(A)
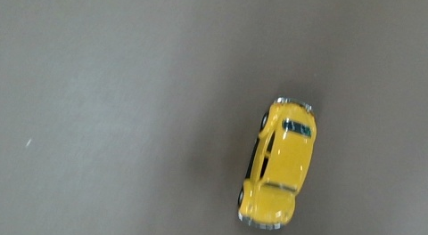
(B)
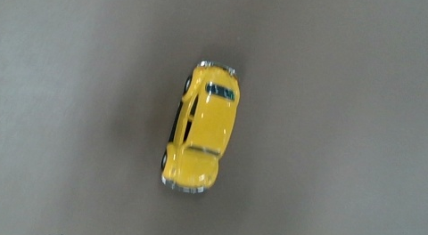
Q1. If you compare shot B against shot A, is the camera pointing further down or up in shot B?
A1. Down

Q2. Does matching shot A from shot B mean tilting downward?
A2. No

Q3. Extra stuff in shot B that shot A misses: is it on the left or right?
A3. Right

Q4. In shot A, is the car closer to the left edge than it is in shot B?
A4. No

